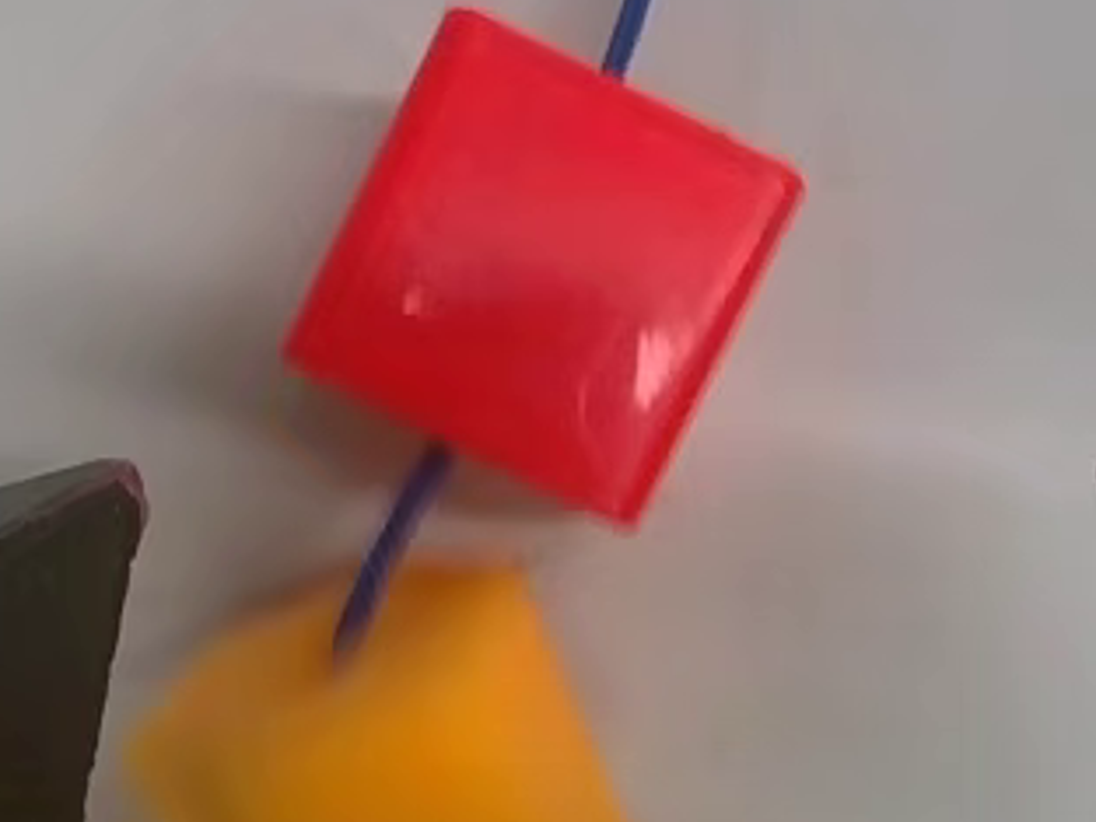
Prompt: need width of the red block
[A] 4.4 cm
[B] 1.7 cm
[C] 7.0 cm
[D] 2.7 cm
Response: D

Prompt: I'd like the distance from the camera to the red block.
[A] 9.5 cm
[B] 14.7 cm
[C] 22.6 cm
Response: A

